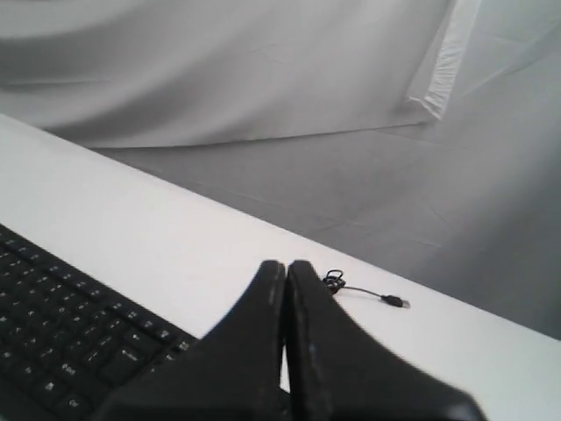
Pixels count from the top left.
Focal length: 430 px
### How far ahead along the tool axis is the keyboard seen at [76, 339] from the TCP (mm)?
Roughly 206 millimetres

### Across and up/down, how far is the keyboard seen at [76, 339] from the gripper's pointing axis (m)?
Left 0.173 metres, down 0.174 metres

